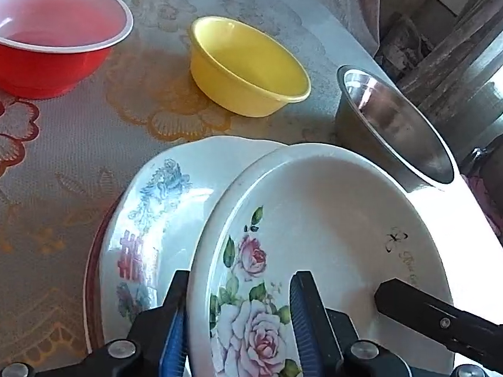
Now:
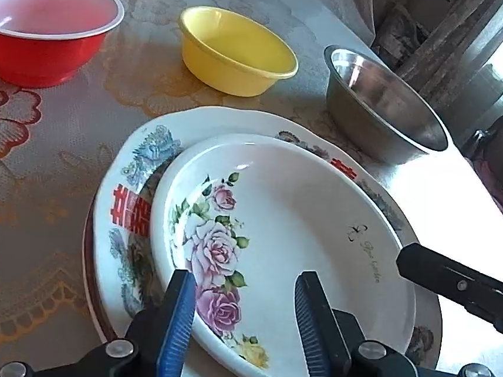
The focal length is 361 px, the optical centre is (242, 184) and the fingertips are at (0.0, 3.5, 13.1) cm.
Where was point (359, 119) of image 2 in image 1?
[367, 146]
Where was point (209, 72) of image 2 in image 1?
[219, 90]
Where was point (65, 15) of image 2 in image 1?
[69, 21]
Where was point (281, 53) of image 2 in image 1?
[294, 72]
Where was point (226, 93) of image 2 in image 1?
[234, 113]
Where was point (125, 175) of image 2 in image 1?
[132, 219]
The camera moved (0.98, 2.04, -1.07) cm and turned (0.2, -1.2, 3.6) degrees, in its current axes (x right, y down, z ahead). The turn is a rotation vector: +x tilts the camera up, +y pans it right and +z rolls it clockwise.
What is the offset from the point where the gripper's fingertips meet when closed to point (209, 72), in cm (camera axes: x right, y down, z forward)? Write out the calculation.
Match in image 1: (219, 90)
Lens distortion: too large to triangulate
Depth by eye ≈ 27.9 cm
Right of the camera ≈ -2.7 cm
Down from the camera ≈ -9.0 cm
Offset = (right, down, depth) - fingertips = (-2.7, -9.0, 27.9) - (0.0, 3.5, 13.1) = (-2.7, -12.5, 14.8) cm
Between the fingers? no
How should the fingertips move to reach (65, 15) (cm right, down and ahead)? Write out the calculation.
Match in image 1: (69, 21)
Lens distortion: too large to triangulate
Depth by eye ≈ 23.6 cm
Right of the camera ≈ -13.9 cm
Down from the camera ≈ -13.3 cm
Offset = (right, down, depth) - fingertips = (-13.9, -13.3, 23.6) - (0.0, 3.5, 13.1) = (-13.9, -16.8, 10.5) cm
Between the fingers? no
